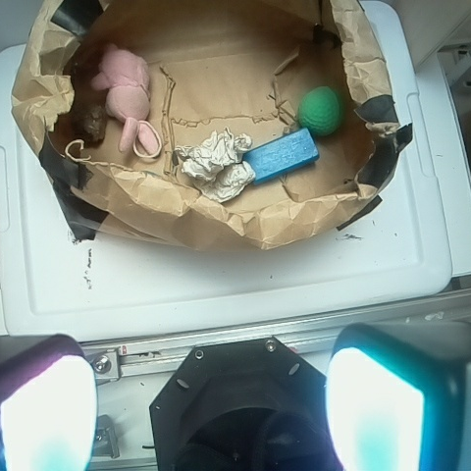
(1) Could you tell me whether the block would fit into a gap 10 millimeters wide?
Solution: no
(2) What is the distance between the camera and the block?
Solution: around 276 millimeters
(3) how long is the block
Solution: around 56 millimeters
